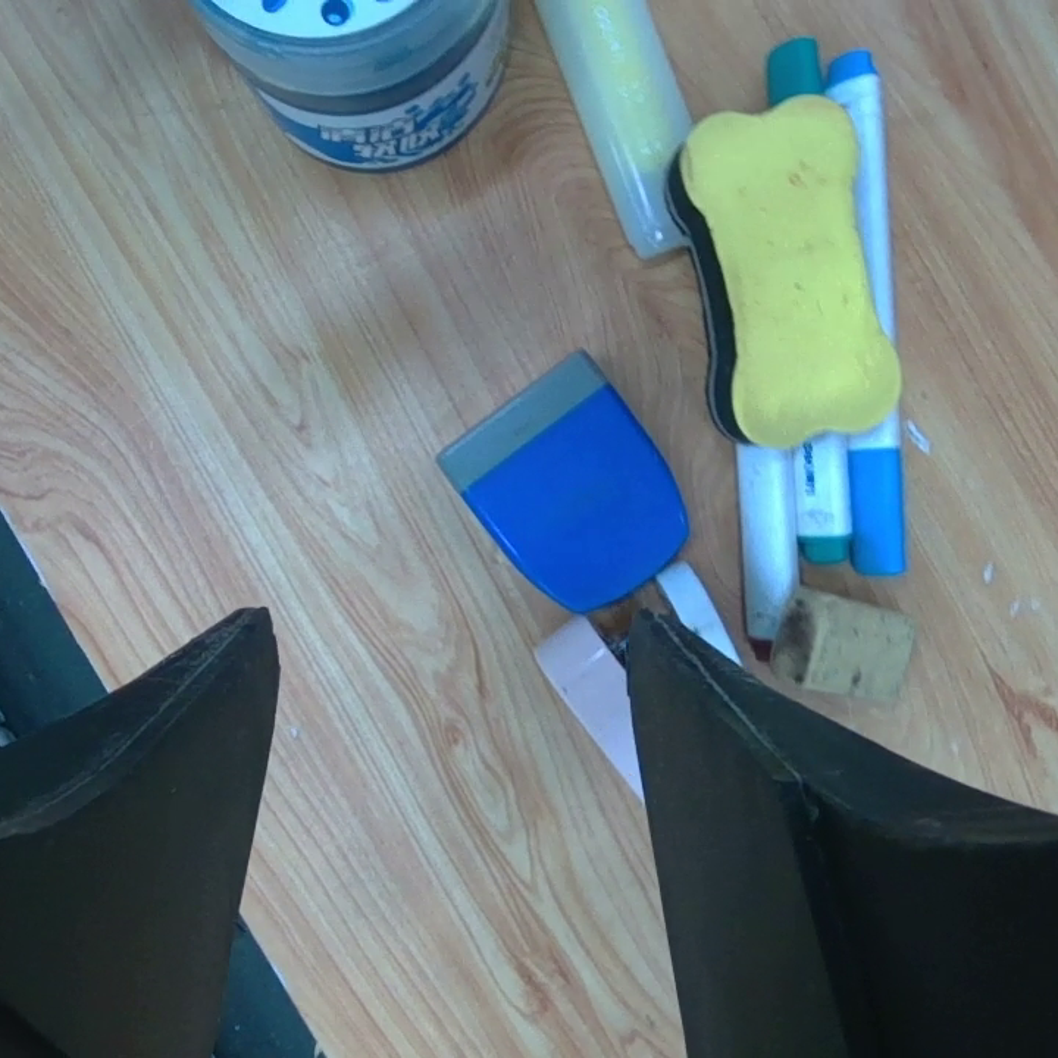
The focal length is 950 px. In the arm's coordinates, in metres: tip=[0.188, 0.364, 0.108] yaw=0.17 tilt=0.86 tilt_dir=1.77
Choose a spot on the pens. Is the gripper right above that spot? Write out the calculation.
Pens: at (876, 497)
Where the gripper would land: (468, 585)
Gap right in the picture ≈ 0.097 m
Gap up in the picture ≈ 0.021 m
Picture right, in the arm's axes = (cos(yaw), sin(yaw)) = (cos(0.17), sin(0.17)) = (0.986, 0.169)
Picture up, in the arm's axes = (-sin(yaw), cos(yaw)) = (-0.169, 0.986)
Move = gap right × picture right + gap up × picture up = 0.097 × (0.986, 0.169) + 0.021 × (-0.169, 0.986) = (0.092, 0.037) m
Goal = tip + move = (0.188, 0.364) + (0.092, 0.037) = (0.280, 0.401) m
Distance to move = √(0.092² + 0.037²) = 0.099 m
Lined up (within 0.02 m)? 0.099 ≥ 0.02, so no
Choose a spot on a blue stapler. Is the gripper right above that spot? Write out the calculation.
Blue stapler: at (566, 490)
Where the gripper would land: (468, 585)
Gap right in the picture ≈ 0.023 m
Gap up in the picture ≈ 0.023 m
Picture right, in the arm's axes = (cos(yaw), sin(yaw)) = (cos(0.17), sin(0.17)) = (0.986, 0.169)
Picture up, in the arm's axes = (-sin(yaw), cos(yaw)) = (-0.169, 0.986)
Move = gap right × picture right + gap up × picture up = 0.023 × (0.986, 0.169) + 0.023 × (-0.169, 0.986) = (0.019, 0.027) m
Goal = tip + move = (0.188, 0.364) + (0.019, 0.027) = (0.207, 0.391) m
Distance to move = √(0.019² + 0.027²) = 0.033 m
Lined up (within 0.02 m)? 0.033 ≥ 0.02, so no
